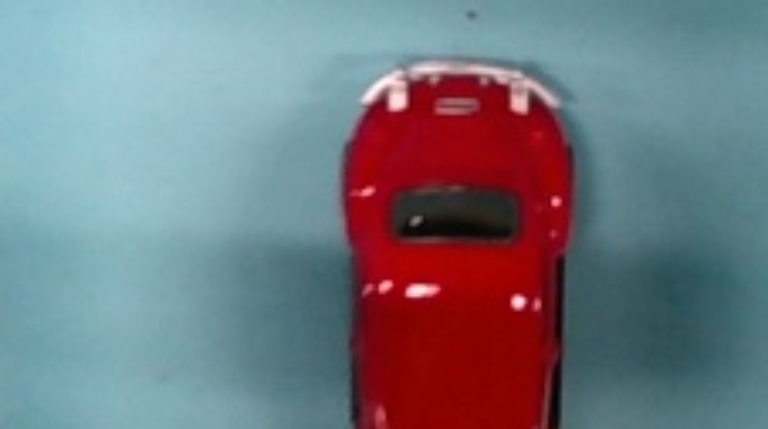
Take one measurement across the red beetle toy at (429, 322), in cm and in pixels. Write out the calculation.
Physical size ≈ 4.0 cm
Edges: (353, 322), (563, 322)
Size in pixels = 563 − 353 = 210 px
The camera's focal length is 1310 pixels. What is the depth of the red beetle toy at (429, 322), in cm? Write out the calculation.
Depth = focal length × physical size ÷ size in pixels = 1310 × 4.0 ÷ 210 = 25.0 cm
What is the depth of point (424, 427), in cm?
25.1
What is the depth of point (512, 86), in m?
0.265
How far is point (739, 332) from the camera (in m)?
0.283
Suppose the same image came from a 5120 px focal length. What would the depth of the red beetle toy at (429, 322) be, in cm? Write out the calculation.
Depth = focal length × physical size ÷ size in pixels = 5120 × 4.0 ÷ 210 = 97.5 cm
